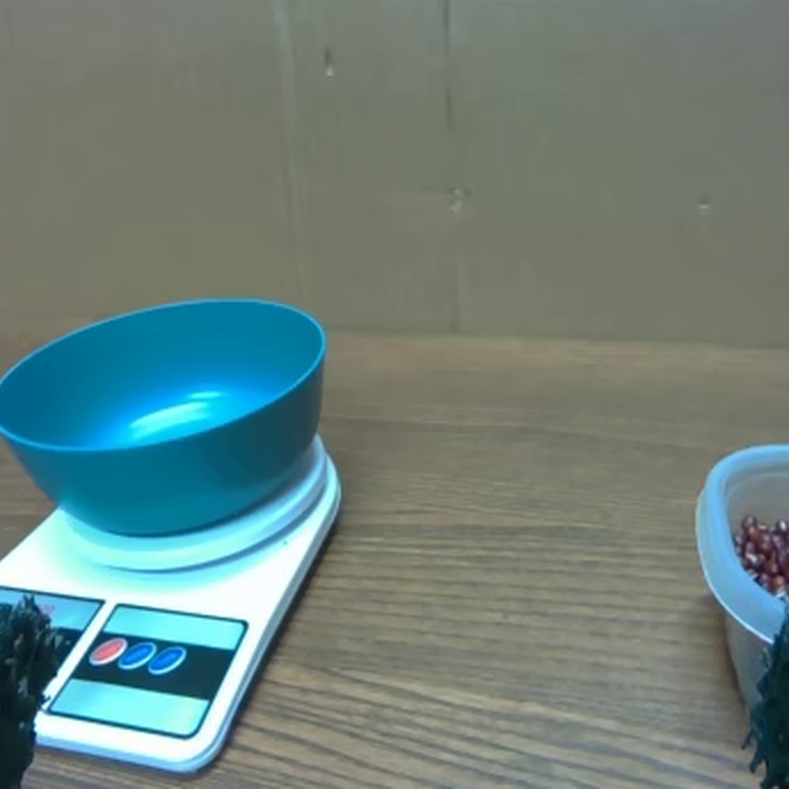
1. Does reaching the bright blue bowl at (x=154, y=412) mean moving the hand left or right? Answer in JSON.
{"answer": "left"}
2. I want to know how far the white scale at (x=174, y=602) is from the camera. Measure in inches. Answer in JSON.
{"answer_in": 13}
3. is the white scale more right than the gripper fingers
Answer in JSON.
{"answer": false}
4. Quick one: lateral offset from the jaws to the red button in inches? Answer in JSON. Positive means left.
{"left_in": 5}
5. With 3 in more along my pointing direction, would I still be short of the red button? Answer in JSON.
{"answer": true}
